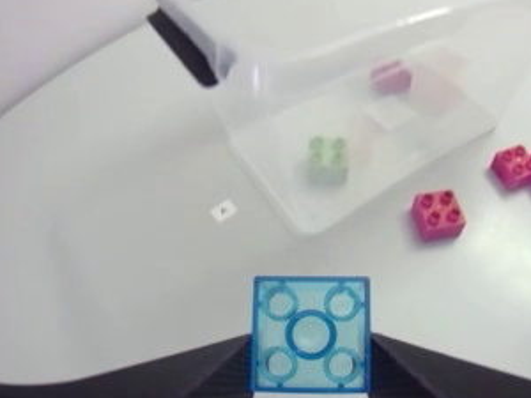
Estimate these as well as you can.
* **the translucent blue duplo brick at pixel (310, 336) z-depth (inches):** 4.0
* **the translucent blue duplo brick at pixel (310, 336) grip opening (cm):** 3.1
